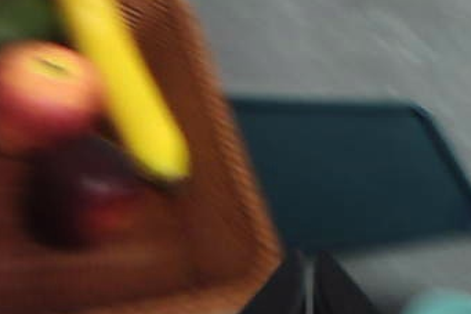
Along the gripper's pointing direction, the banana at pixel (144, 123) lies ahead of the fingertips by 28.6 centimetres.
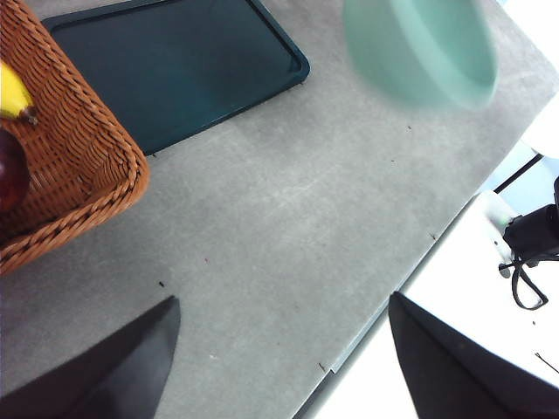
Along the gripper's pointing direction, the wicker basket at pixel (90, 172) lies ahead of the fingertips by 21.0 centimetres.
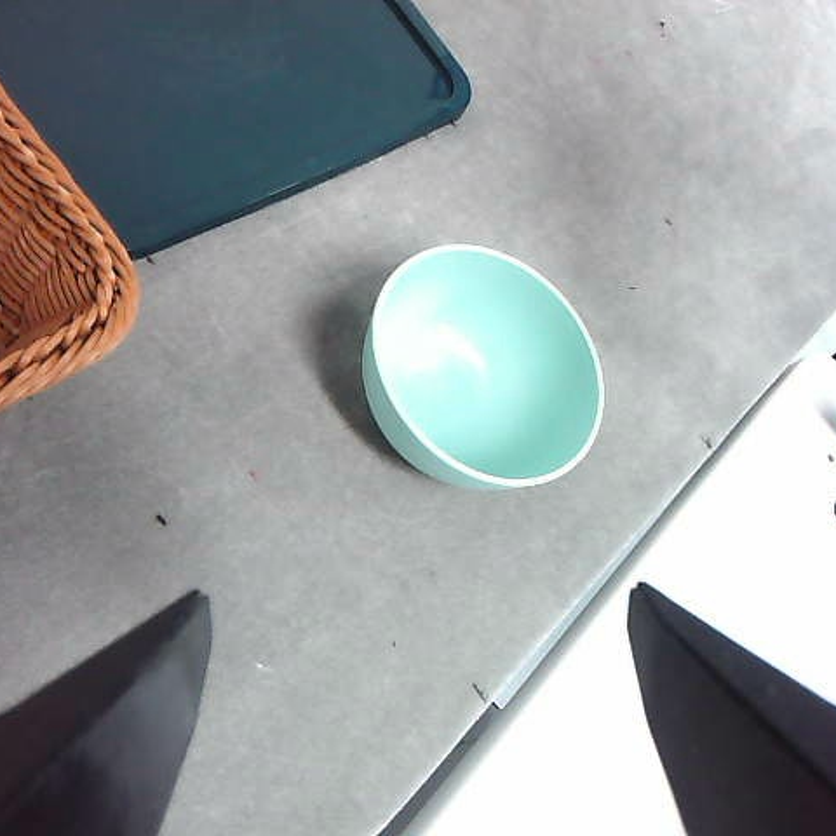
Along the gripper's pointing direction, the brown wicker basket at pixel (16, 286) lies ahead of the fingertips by 21.0 centimetres.
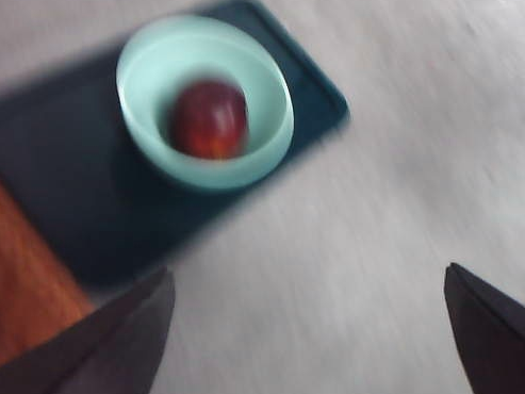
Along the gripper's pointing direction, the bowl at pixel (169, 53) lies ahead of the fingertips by 27.4 centimetres.
